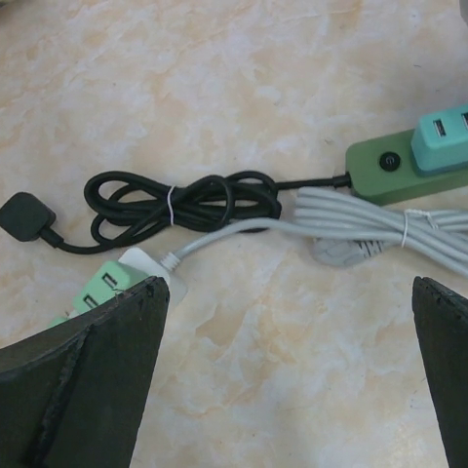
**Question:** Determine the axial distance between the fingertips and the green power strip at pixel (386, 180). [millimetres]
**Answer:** ~147 mm

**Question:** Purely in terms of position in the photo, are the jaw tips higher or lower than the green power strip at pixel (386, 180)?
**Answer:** Lower

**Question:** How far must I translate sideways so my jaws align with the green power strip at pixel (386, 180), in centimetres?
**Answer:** 7.1 cm to the right

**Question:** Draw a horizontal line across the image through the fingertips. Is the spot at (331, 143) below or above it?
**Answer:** Above

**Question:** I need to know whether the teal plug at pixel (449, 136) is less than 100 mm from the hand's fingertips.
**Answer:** No

